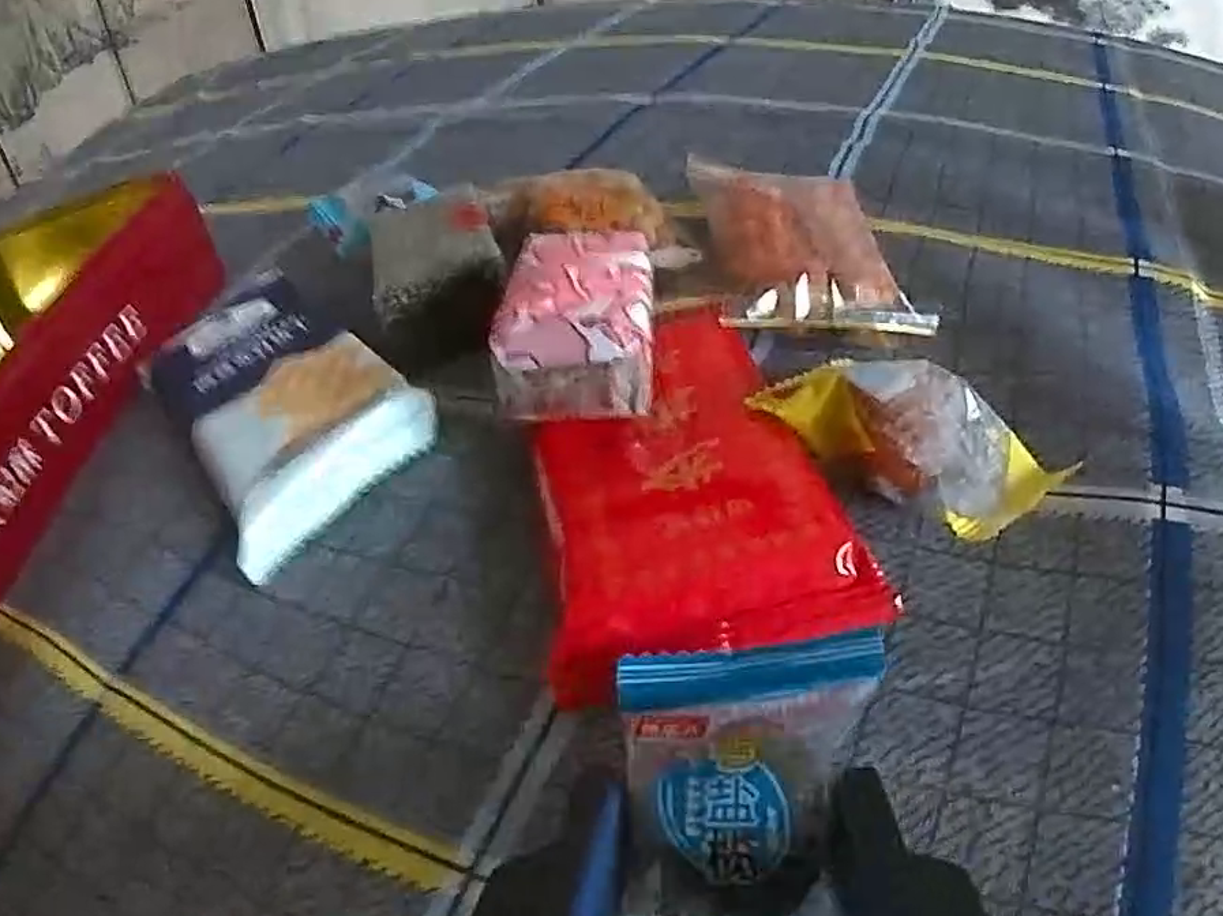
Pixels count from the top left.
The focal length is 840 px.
1. Tell me the distance from the camera to the large red packet at <687, 499>.
15.6 cm
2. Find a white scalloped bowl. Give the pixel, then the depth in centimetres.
not visible
3. What's the pink wrapped block's width?
3.3 cm
4. Where in the image do you see a blue snack packet, and how far from the camera (in centimetres)?
<735, 799>, 11.1 cm
